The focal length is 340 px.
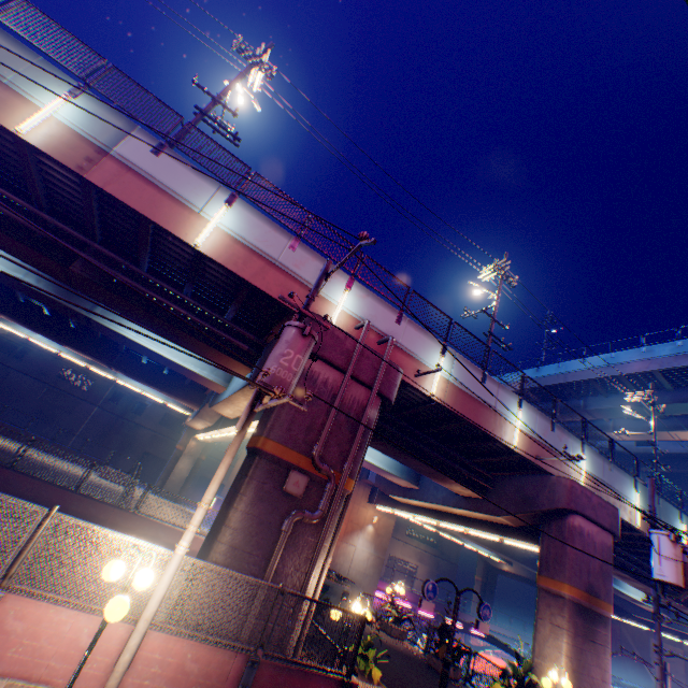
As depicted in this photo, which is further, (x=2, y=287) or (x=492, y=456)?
(x=2, y=287)

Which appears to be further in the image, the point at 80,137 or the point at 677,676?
the point at 677,676

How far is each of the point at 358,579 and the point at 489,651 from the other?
21.8 metres

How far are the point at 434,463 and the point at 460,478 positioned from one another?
73.6 inches

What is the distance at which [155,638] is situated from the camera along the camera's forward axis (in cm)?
625

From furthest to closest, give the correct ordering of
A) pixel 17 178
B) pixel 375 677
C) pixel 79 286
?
pixel 79 286 > pixel 17 178 > pixel 375 677

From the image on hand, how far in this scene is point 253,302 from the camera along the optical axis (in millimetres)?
12852

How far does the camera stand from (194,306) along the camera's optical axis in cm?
1356

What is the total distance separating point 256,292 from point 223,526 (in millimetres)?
7333

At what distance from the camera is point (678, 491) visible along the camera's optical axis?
21344 millimetres

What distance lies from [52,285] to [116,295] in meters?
6.56

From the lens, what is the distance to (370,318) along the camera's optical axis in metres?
13.2

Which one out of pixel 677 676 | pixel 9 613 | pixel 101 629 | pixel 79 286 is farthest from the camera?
pixel 677 676

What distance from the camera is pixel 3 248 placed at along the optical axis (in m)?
12.6

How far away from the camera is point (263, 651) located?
684 centimetres

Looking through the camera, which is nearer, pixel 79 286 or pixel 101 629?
pixel 101 629

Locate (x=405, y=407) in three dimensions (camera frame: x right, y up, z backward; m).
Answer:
(2.86, -2.96, -15.91)

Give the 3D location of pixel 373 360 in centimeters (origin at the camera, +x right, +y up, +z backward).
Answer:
(102, -57, -1182)

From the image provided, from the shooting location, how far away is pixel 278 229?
40.2 feet

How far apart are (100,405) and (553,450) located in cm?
4754

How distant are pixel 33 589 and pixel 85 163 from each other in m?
10.3

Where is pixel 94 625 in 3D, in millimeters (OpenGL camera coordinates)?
(-4291, -4827, -5906)

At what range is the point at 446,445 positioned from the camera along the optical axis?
57.5ft
